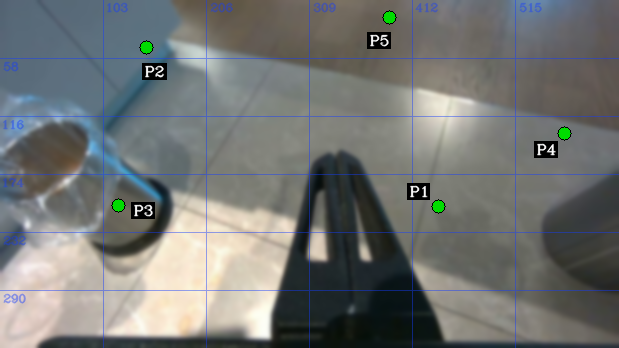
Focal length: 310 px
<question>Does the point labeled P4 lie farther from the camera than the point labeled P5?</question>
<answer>No</answer>
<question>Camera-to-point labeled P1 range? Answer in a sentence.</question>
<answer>That's 748 millimeters.</answer>
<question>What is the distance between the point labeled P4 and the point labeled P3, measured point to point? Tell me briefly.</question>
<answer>approx 1115 millimeters</answer>
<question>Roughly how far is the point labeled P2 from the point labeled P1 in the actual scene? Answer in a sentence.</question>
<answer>It comes to 973 millimeters.</answer>
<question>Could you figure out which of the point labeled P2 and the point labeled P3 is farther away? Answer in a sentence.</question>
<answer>That's the point labeled P2.</answer>
